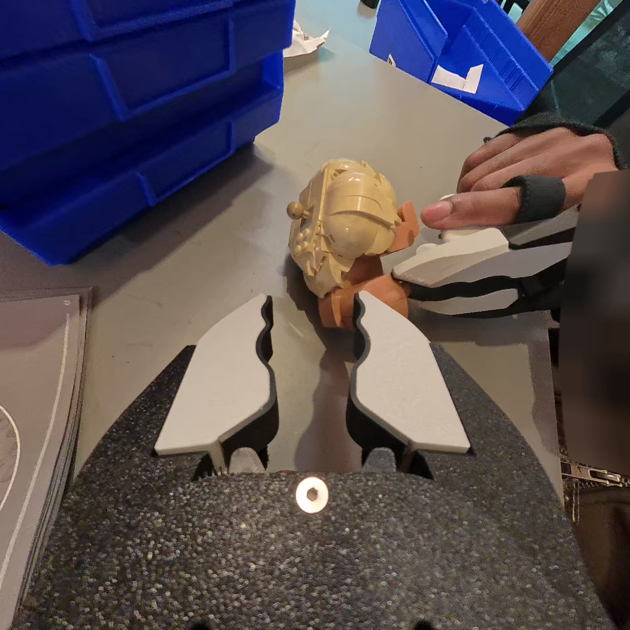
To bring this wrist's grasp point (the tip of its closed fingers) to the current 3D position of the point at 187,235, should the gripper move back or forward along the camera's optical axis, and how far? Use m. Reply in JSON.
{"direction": "forward", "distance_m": 0.048}

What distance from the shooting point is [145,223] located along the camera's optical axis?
0.188 meters

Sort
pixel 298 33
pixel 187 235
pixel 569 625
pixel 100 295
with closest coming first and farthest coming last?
pixel 569 625 → pixel 100 295 → pixel 187 235 → pixel 298 33

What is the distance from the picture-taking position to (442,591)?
0.039m

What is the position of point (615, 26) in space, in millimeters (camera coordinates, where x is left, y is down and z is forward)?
(-1067, -1024, 938)

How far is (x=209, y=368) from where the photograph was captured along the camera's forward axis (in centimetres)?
8.3

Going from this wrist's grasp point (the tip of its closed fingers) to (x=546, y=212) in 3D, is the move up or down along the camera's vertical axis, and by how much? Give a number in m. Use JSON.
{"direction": "up", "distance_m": 0.044}

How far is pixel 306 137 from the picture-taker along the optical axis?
10.75 inches

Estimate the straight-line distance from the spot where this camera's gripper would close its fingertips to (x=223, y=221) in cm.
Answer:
11.2

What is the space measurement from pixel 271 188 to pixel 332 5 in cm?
73.9

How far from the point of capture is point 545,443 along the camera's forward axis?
7.65 inches

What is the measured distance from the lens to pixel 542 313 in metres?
0.252

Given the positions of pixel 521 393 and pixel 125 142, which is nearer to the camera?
pixel 125 142

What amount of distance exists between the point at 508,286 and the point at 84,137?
23.7 centimetres

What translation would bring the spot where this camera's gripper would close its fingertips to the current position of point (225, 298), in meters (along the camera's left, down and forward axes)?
(0.060, -0.002, 0.036)

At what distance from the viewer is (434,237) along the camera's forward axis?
0.847 ft

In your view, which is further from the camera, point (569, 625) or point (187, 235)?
point (187, 235)

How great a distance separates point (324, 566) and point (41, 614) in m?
0.043

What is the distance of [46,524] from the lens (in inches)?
4.11

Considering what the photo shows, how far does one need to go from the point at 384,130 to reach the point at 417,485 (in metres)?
0.371

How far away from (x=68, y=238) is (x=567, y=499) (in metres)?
0.354

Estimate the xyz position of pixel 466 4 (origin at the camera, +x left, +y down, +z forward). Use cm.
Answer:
(-30.5, -62.7, 53.3)

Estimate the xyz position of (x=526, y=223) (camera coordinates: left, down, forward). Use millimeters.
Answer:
(-109, -47, 136)

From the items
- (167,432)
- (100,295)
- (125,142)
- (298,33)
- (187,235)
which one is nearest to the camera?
(167,432)

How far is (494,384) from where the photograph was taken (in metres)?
0.205

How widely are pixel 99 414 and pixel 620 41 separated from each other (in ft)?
5.753
